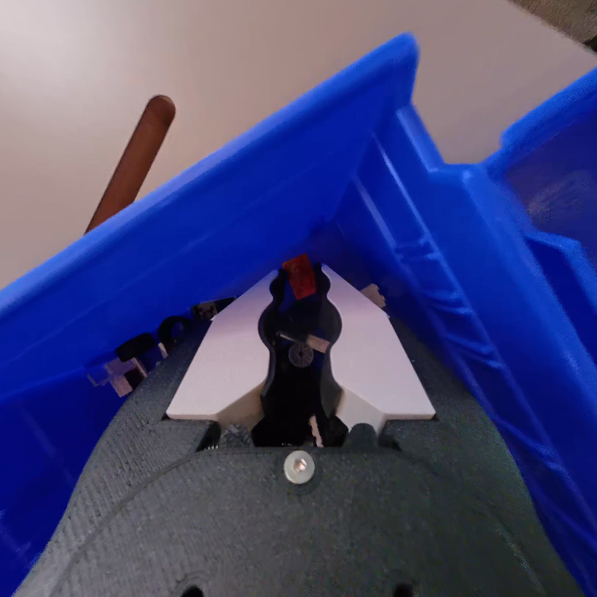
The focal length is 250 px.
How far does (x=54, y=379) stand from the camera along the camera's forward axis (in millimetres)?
140

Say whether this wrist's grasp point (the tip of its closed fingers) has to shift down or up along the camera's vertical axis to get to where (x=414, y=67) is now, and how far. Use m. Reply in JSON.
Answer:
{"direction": "up", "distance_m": 0.040}

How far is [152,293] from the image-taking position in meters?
0.109

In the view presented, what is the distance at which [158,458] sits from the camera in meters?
0.055

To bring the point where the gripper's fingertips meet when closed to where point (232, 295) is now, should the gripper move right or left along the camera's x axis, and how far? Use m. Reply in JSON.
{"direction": "left", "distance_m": 0.044}

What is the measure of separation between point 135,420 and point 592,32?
1.360 m

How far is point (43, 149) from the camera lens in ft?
0.548

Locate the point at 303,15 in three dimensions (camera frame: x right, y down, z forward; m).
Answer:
(0.003, -0.179, 0.158)

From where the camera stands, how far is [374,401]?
0.067 m

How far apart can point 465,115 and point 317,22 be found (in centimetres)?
11.1

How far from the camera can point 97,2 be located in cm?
15.9

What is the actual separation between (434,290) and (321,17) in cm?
18.7

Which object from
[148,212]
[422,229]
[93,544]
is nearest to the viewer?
[93,544]

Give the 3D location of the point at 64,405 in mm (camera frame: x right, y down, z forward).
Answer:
(-129, 59, 138)

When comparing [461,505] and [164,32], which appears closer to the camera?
[461,505]

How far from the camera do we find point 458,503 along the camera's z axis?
45 millimetres

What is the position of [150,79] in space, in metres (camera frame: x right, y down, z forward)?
(-0.096, -0.142, 0.163)

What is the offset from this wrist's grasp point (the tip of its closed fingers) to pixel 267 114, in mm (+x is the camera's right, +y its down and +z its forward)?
(-21, -104, 11)

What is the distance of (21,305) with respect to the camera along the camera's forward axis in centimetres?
6.7

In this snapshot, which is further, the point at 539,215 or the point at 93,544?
the point at 539,215

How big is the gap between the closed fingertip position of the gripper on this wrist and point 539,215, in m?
0.163

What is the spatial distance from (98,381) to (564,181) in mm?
323

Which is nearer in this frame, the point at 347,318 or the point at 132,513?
the point at 132,513

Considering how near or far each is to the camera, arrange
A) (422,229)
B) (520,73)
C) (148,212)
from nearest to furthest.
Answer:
(148,212) → (422,229) → (520,73)

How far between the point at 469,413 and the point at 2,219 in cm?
28.0

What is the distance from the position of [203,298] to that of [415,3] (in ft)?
0.743

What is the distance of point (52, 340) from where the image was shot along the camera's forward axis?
0.097 m
